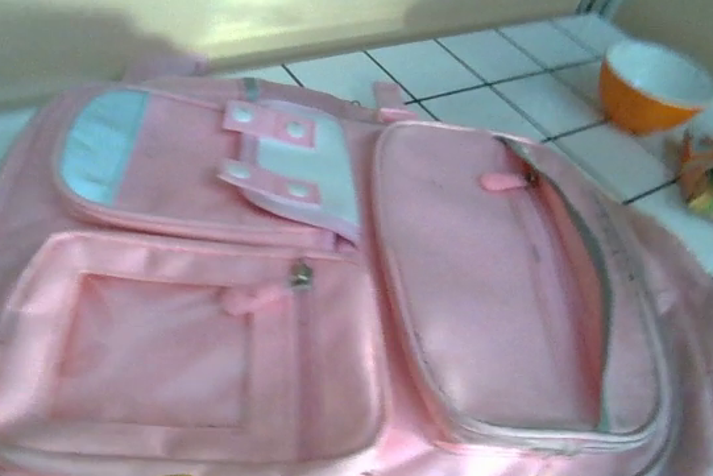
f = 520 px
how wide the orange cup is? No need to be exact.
10 centimeters.
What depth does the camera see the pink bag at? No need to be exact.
25 centimeters.
